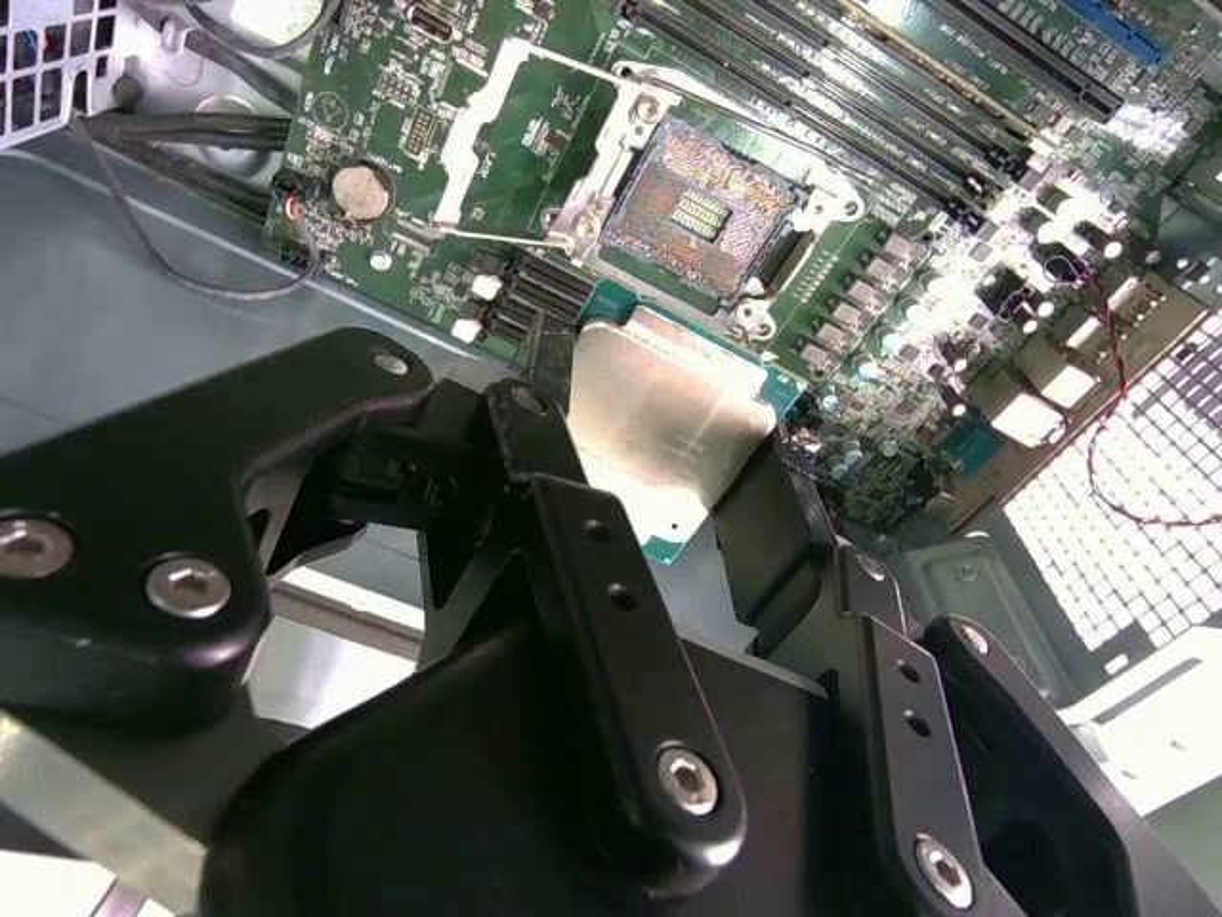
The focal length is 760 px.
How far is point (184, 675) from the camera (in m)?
0.058
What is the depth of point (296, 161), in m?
0.272
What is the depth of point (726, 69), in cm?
24.8
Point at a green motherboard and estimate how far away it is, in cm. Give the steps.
Pixel: (892, 199)
Opposite edges: (327, 264), (1165, 264)
Size in pixels = 1165 - 327 = 838 px
True size ≈ 31.6 cm
Distance from the camera = focal length * true size / size in pixels = 760 * 31.6 / 838 = 28.7 cm
